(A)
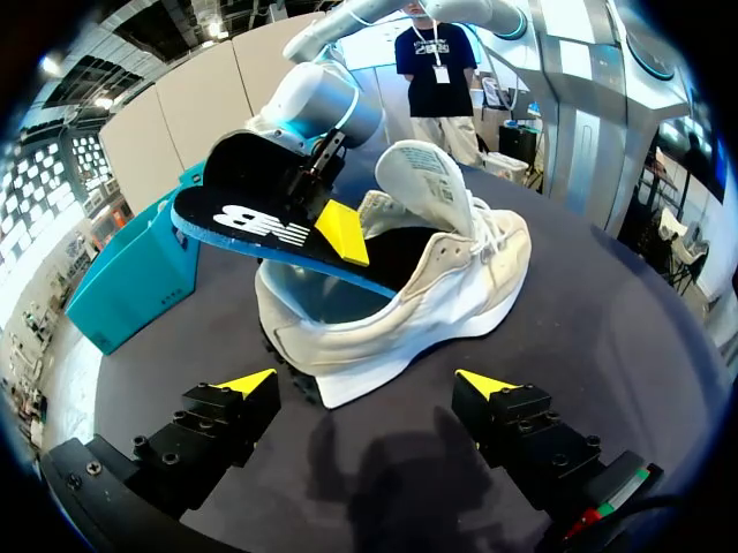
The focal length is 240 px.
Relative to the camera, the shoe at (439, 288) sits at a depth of 6.2 inches.
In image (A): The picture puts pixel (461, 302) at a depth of 6.9 inches.
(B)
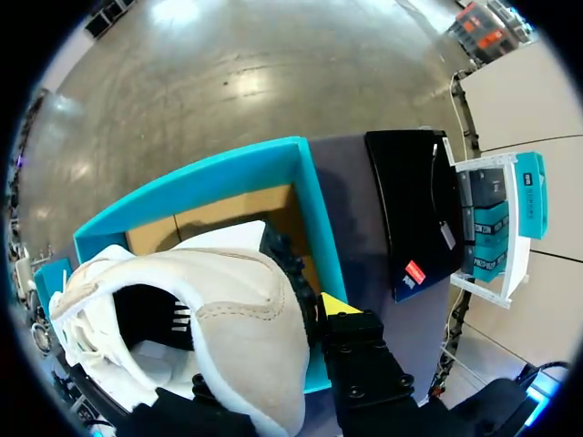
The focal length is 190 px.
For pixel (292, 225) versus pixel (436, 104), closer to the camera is pixel (292, 225).
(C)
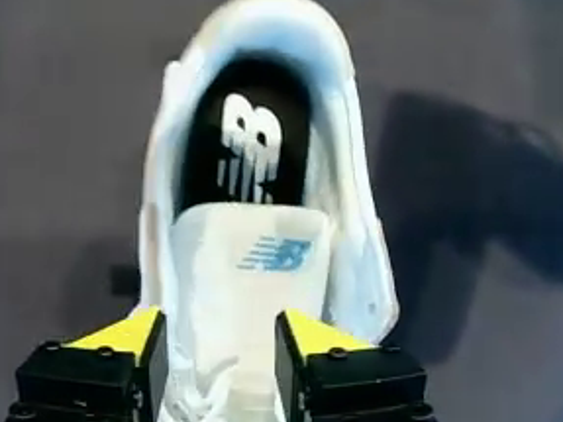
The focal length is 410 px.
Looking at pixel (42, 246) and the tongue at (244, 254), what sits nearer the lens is the tongue at (244, 254).
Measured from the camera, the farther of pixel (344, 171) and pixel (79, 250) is pixel (79, 250).
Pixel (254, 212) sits 6.0 inches from the camera.
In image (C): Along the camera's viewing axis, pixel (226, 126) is 7.5 inches out.
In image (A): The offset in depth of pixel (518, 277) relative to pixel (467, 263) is 1.3 inches.
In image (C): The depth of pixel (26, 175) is 8.3 inches.
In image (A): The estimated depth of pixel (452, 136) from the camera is 48.3 inches.
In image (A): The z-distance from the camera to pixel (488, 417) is 2.7 inches.
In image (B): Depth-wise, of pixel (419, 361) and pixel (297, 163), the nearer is pixel (297, 163).
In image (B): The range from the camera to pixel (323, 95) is 42.4 inches.
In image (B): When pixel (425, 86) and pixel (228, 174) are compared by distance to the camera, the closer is pixel (228, 174).
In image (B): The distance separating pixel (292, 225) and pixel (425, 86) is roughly 76.8 inches.
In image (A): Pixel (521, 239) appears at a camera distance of 8.0 inches.
